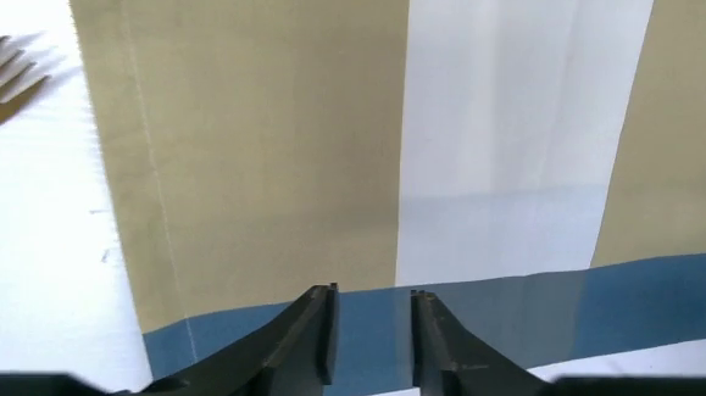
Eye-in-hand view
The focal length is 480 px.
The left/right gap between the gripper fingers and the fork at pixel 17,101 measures 15.4 centimetres left.
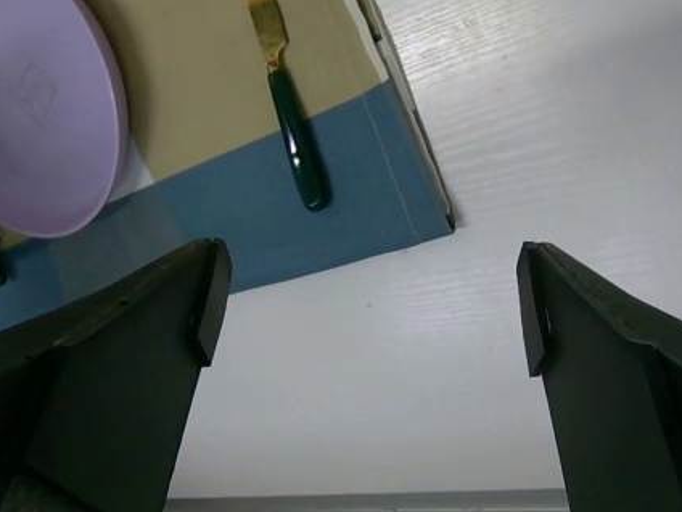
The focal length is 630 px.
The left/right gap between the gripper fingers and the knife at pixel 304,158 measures 4.6 centimetres left.
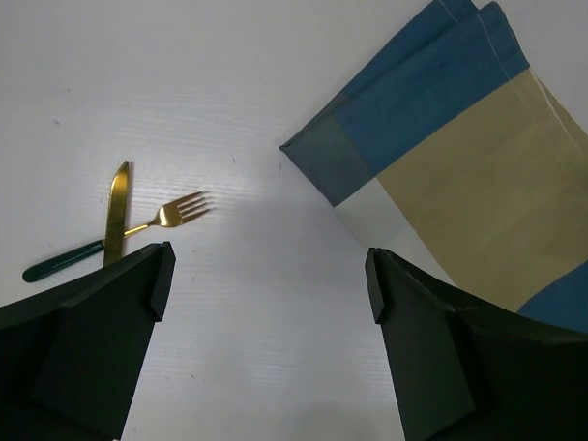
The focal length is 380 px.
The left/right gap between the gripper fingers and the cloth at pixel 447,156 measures 16.3 centimetres right.
